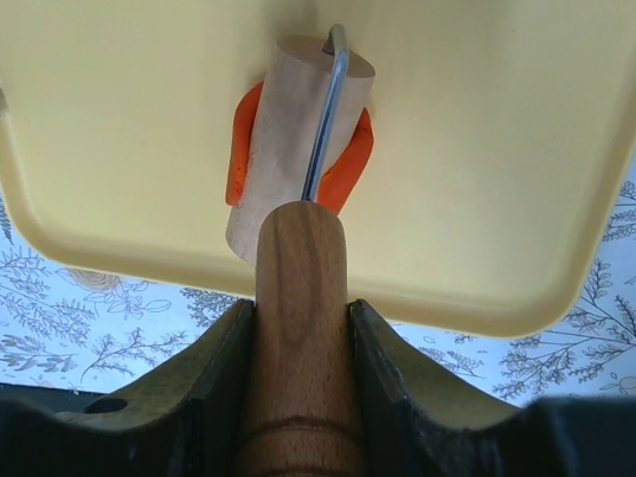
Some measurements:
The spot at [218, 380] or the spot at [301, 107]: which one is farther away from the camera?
spot at [301, 107]
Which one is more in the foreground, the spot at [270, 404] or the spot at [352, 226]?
spot at [270, 404]
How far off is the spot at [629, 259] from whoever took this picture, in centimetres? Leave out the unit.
24.1
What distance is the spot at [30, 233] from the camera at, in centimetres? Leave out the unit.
30.3
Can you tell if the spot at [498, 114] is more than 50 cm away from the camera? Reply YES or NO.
NO.
